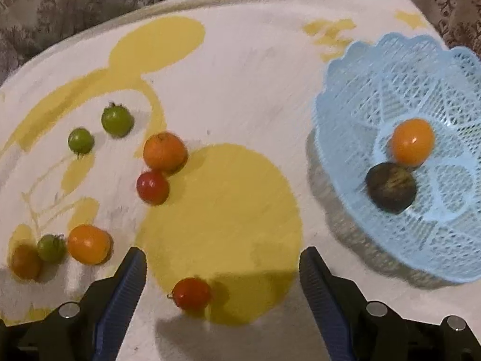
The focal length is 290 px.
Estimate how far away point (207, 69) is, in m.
0.320
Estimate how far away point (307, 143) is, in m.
0.245
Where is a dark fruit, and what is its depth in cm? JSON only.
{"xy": [391, 186], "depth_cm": 18.0}
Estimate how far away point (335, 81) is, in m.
0.210
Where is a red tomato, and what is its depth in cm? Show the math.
Pixel: (192, 294)
Edge pixels: (176, 282), (208, 306)
Span in pixels = √((208 − 176)² + (306 − 282)²) = 40 px
True span ≈ 2.9 cm
Distance = focal length × true span ÷ span in pixels = 290 × 2.9 ÷ 40 = 21.0 cm
